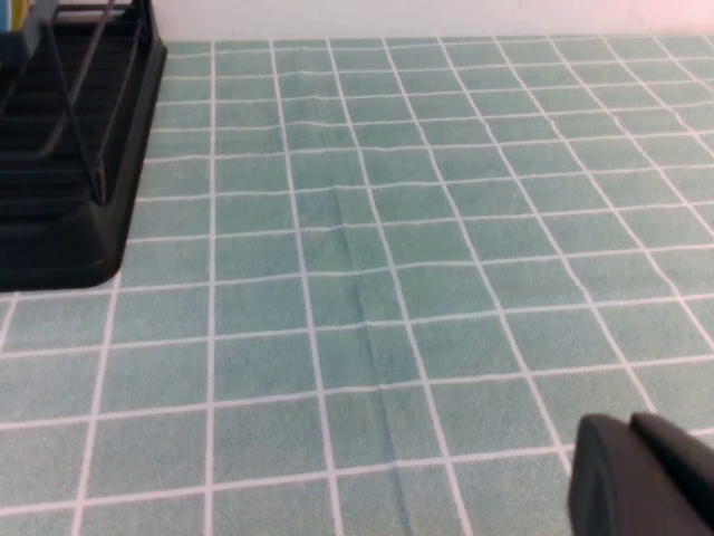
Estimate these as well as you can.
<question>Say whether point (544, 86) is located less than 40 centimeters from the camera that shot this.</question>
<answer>no</answer>
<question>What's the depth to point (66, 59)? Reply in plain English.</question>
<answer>The distance from the camera to point (66, 59) is 50.0 centimeters.</answer>
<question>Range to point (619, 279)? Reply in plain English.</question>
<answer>From where the picture was taken, point (619, 279) is about 38.7 centimeters away.</answer>
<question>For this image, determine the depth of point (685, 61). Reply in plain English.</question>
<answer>Point (685, 61) is at a depth of 60.0 centimeters.</answer>
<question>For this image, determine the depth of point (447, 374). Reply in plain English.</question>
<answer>The camera is separated from point (447, 374) by 33.2 centimeters.</answer>
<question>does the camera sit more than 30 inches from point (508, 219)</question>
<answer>no</answer>
